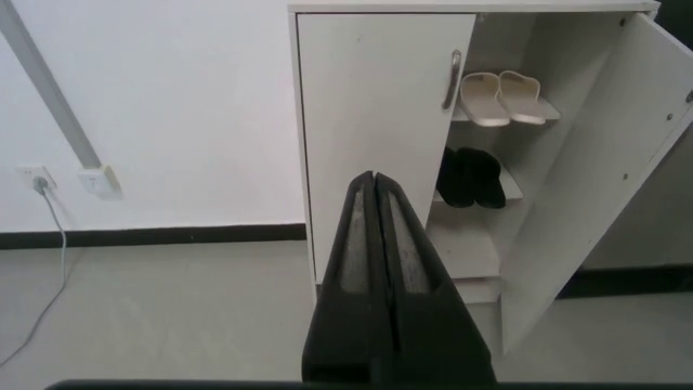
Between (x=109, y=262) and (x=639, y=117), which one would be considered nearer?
(x=639, y=117)

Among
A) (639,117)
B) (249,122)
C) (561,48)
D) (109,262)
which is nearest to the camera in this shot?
(639,117)

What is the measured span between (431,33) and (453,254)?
693 millimetres

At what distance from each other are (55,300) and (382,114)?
46.08 inches

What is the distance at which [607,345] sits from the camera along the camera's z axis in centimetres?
103.2

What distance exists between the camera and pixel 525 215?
0.894 meters

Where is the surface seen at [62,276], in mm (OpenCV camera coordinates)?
(-922, 254, 1147)

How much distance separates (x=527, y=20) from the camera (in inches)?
32.70

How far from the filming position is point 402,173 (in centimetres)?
72.6

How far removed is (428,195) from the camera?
776 millimetres

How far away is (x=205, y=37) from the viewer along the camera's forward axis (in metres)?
0.820

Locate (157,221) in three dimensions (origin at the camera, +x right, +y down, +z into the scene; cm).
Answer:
(-62.5, 7.4, 118.0)

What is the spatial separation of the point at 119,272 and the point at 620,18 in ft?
4.740

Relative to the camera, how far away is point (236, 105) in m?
0.929

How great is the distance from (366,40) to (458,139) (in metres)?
0.585

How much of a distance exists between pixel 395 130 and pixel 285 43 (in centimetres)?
36.5

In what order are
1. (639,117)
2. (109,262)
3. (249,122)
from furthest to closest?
(109,262) → (249,122) → (639,117)

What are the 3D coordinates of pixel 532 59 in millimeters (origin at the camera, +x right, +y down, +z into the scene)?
(461, -343, 850)

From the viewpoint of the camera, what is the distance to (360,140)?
66.3 centimetres

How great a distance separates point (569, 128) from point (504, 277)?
490 mm

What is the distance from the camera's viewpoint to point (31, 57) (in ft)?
2.657

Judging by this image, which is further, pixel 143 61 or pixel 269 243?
pixel 269 243

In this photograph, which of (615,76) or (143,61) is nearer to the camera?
(615,76)
